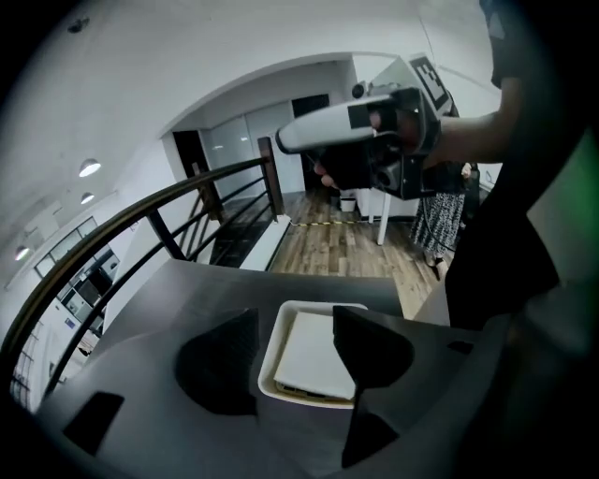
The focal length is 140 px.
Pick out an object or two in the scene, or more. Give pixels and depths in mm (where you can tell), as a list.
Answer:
- container (270, 366): 138 mm
- packet (314, 356)

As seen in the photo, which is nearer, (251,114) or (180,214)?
(180,214)

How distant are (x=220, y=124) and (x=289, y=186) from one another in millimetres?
2676

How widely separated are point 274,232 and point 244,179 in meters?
2.646

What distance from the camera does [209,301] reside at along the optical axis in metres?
0.296

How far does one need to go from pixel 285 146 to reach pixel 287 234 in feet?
6.264

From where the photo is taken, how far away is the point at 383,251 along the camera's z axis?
4.539 feet

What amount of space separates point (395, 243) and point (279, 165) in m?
3.328

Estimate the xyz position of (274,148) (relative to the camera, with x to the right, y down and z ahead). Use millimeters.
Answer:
(-552, -2389, 3255)

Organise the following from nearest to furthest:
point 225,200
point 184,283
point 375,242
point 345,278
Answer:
point 345,278 < point 184,283 < point 225,200 < point 375,242

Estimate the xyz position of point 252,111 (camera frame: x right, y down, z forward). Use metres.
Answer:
(-1.105, -3.257, 2.743)

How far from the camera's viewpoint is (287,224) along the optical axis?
81.48 inches

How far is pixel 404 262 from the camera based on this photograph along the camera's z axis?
1193 millimetres

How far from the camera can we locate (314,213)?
2.448 meters

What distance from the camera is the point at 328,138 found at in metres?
0.098

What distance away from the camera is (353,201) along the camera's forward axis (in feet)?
7.107

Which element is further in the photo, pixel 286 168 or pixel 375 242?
pixel 286 168

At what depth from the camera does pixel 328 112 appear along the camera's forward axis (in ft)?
0.285
